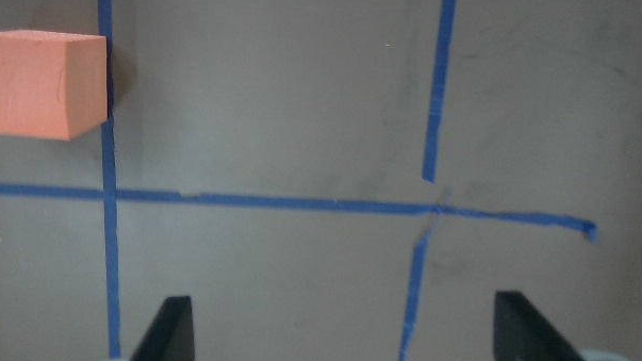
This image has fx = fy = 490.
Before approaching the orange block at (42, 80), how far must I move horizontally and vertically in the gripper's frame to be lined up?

0.173 meters left, then 0.071 meters up

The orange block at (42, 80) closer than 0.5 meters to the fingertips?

yes

